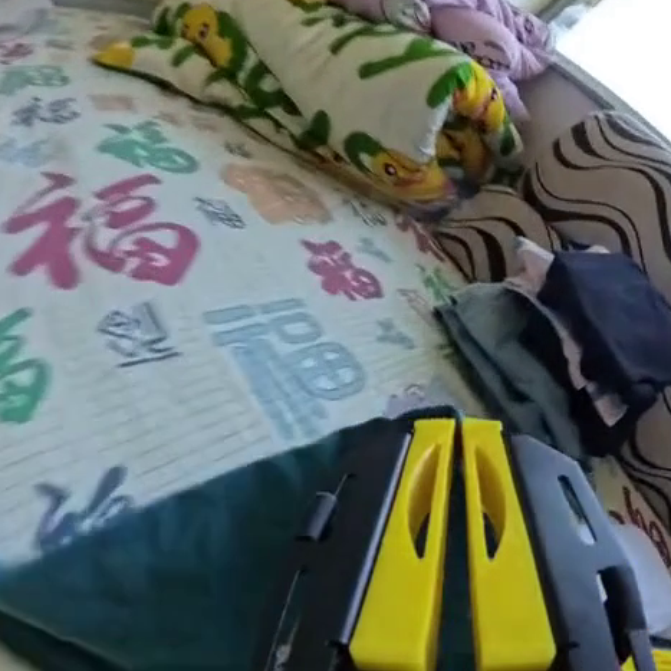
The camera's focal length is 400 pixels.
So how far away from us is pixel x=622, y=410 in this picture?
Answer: Maybe 49.1 cm.
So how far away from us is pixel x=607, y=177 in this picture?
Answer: Maybe 73.4 cm.
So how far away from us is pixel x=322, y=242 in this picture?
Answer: Maybe 65.4 cm.
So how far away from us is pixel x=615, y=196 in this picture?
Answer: Maybe 71.6 cm.
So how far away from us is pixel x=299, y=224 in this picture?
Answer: Maybe 65.7 cm.
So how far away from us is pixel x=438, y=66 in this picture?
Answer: Maybe 66.6 cm.
